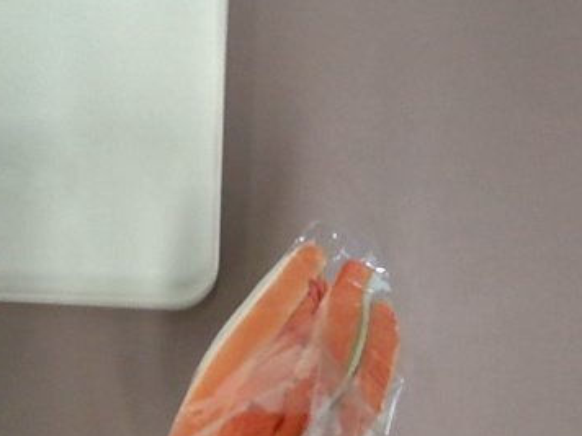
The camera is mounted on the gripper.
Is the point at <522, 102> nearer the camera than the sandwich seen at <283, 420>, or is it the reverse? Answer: the sandwich seen at <283, 420>
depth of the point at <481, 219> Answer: 466 mm
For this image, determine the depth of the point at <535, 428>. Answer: 462 mm
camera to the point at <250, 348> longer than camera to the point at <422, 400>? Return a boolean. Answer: false
